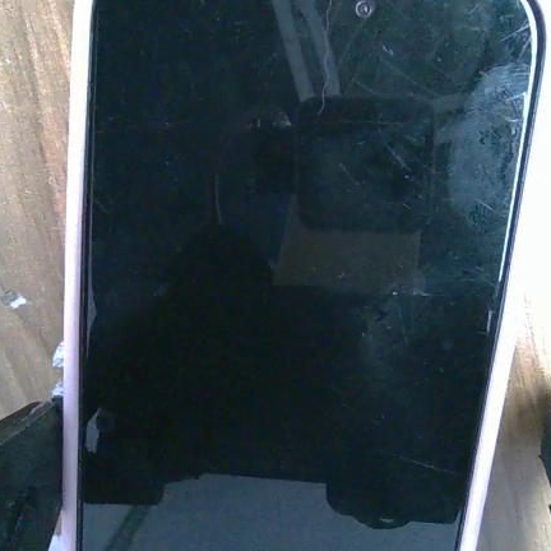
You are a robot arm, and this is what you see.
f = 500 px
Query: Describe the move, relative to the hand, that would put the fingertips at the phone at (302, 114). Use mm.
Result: left: 0, then up: 57, then forward: 11
